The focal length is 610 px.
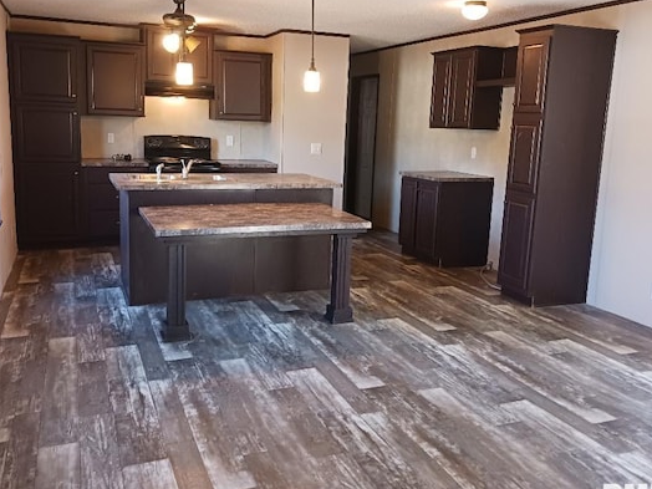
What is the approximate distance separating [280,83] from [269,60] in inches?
15.7

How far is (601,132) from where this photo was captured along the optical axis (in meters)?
4.75

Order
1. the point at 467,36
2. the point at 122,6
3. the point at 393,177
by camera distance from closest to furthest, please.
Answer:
the point at 122,6, the point at 467,36, the point at 393,177

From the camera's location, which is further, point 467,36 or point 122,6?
point 467,36

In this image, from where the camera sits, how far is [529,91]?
470 centimetres

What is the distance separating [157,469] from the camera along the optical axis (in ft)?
8.21

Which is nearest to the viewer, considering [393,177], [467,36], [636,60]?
[636,60]

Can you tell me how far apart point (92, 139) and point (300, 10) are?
2.78 m

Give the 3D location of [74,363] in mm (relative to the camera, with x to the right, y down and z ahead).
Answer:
(-1441, 682, 3489)

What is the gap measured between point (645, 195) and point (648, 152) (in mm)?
316

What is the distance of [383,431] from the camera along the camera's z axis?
2.88 metres

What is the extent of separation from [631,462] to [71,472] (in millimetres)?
2360

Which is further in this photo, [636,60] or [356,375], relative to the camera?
[636,60]

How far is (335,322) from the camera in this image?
431 centimetres

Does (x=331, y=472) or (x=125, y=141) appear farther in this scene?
(x=125, y=141)

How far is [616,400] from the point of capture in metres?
3.31

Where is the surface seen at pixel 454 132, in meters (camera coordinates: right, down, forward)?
(1.38, -1.20, 6.51)

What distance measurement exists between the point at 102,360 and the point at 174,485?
1384 mm

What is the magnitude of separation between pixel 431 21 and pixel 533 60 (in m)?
1.41

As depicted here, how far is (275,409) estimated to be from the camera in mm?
3048

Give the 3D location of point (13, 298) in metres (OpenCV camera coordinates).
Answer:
(-2.37, 0.40, 4.59)

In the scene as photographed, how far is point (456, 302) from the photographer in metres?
4.93

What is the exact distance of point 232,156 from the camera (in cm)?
720
